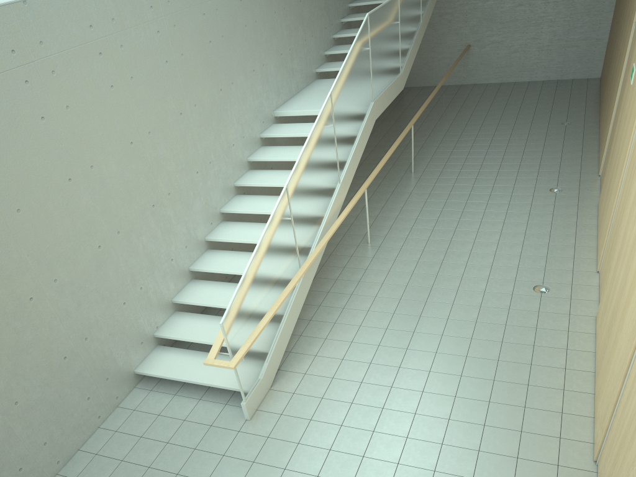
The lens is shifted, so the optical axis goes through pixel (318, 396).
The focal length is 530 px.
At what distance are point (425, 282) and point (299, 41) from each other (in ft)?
15.4

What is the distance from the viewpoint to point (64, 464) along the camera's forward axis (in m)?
5.20

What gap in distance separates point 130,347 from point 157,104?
2.60 metres

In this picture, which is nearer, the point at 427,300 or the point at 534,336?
the point at 534,336

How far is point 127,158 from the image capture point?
534cm

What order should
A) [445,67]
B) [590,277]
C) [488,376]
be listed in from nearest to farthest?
[488,376], [590,277], [445,67]

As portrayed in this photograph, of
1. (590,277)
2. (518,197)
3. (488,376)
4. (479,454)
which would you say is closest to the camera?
(479,454)

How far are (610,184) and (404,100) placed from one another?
8.05 metres

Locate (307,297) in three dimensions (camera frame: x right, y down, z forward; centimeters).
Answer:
(-14, -130, 691)

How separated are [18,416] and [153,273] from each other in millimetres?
2207

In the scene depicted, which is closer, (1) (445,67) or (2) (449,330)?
(2) (449,330)

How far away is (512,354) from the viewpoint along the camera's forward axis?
5.55 m

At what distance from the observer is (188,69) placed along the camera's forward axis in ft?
19.6

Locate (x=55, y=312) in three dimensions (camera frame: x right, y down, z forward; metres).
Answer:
(-2.40, -0.77, 4.82)

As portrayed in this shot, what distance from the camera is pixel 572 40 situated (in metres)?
12.1

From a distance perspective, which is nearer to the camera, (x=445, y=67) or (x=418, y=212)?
(x=418, y=212)

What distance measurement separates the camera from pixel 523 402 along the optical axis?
5.02 metres

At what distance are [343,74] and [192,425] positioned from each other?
4.46 metres

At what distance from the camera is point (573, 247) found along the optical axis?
696 centimetres

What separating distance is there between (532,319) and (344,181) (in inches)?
115

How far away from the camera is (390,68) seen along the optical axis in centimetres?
781

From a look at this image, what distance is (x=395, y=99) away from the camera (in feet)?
43.4

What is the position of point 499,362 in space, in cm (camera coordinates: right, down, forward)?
(188, -35, 549)
